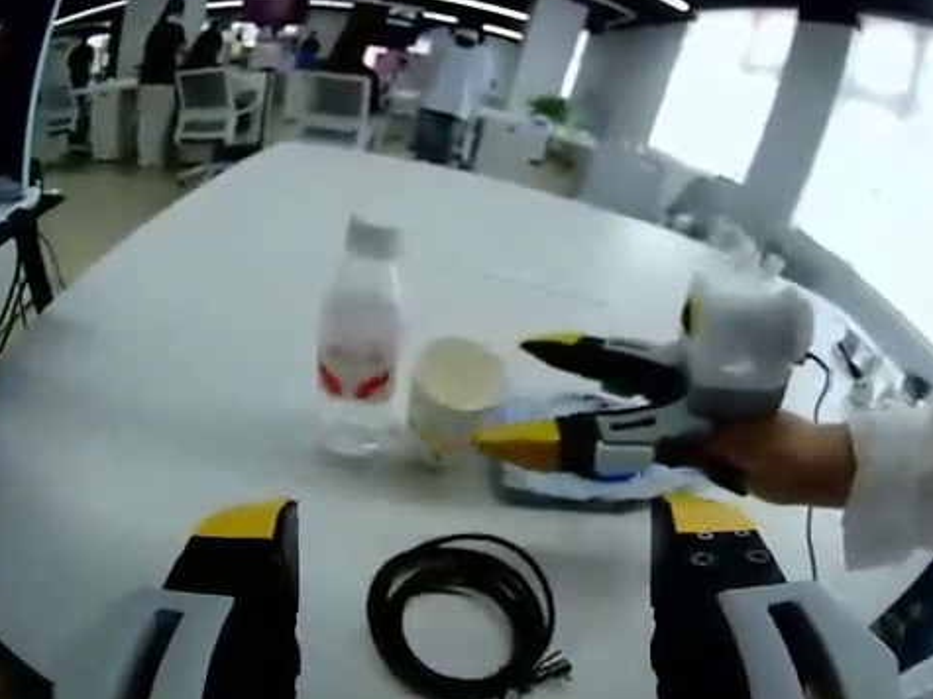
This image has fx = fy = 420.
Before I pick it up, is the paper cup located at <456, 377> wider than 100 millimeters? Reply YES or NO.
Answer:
NO.
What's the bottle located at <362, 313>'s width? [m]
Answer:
0.048 meters.
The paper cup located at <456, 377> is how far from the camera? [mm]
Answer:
277 millimeters.
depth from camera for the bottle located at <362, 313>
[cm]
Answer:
22.8 centimeters.
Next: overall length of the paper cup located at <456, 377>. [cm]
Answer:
8.6 centimeters.
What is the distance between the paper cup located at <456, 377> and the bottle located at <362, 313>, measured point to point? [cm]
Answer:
8.3 centimeters.
